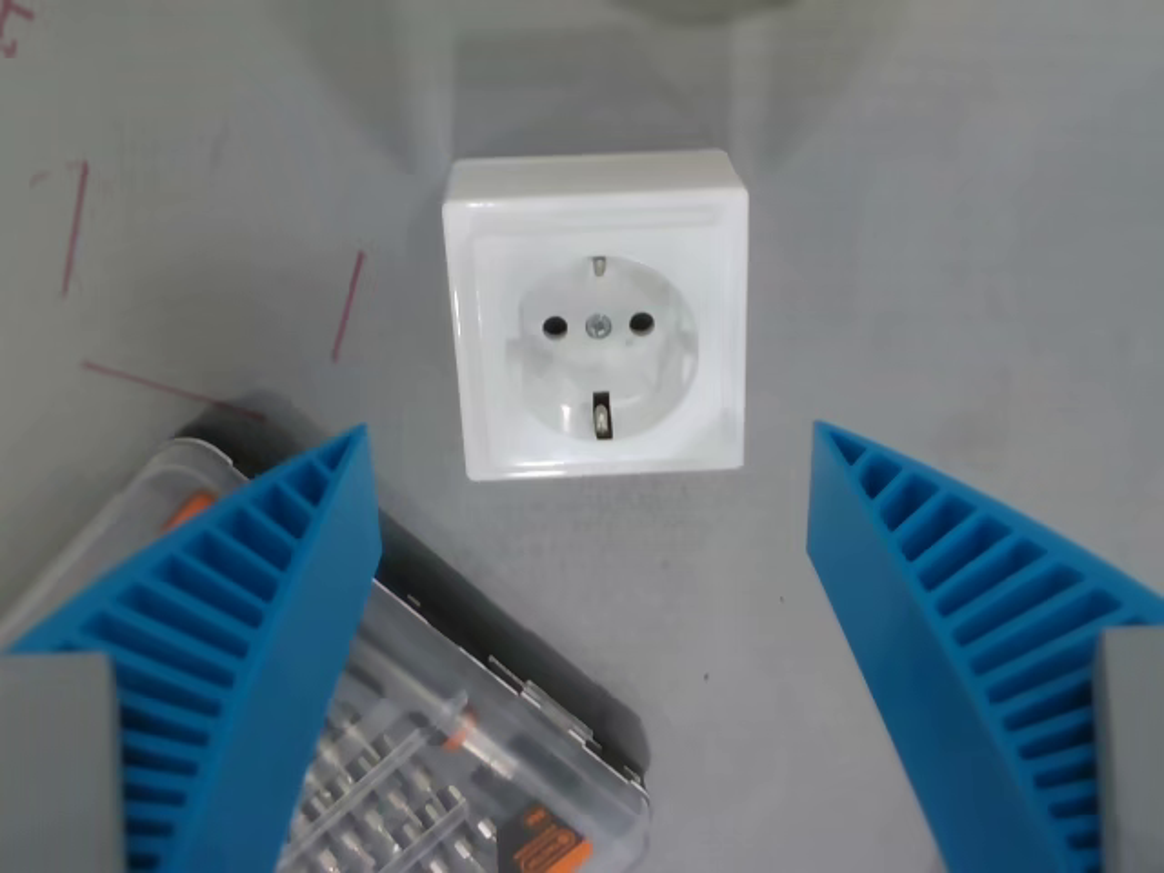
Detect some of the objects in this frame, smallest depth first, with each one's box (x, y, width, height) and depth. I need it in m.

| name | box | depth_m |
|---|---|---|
| white power socket | [444, 151, 304, 329] | 0.235 |
| metal screwdriver bit | [309, 740, 46, 53] | 0.301 |
| metal screwdriver bit | [402, 764, 33, 31] | 0.304 |
| metal screwdriver bit | [360, 808, 42, 49] | 0.309 |
| metal screwdriver bit | [335, 828, 41, 43] | 0.312 |

